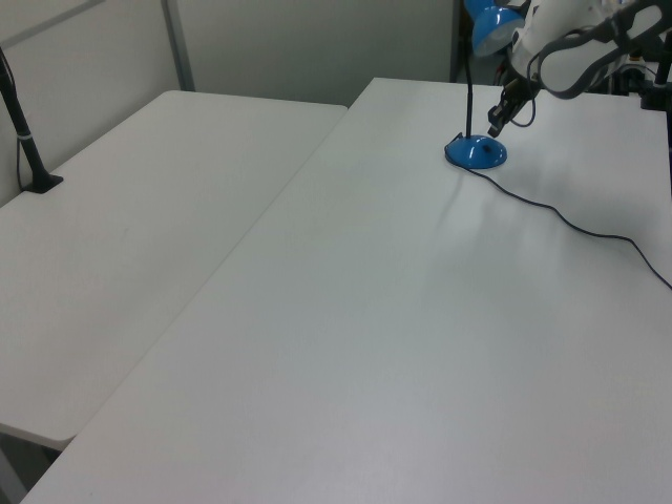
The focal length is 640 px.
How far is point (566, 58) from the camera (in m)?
1.043
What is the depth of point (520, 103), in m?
1.306
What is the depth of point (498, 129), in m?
1.361
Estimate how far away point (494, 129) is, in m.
1.360
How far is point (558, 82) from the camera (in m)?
1.066
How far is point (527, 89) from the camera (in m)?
1.238
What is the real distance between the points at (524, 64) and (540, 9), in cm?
10.1
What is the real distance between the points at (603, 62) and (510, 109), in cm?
29.3
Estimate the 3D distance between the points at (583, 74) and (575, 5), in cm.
13.5
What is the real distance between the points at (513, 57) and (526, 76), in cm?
4.6
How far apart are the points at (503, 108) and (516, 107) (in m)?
0.027
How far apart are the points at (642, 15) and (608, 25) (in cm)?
5.0
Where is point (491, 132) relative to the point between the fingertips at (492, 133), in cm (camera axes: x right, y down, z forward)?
-0.6, 0.1, -1.5
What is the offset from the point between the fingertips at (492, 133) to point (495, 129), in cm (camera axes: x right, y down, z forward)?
-0.2, -0.4, -2.7
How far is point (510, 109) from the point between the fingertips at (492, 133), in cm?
9.3
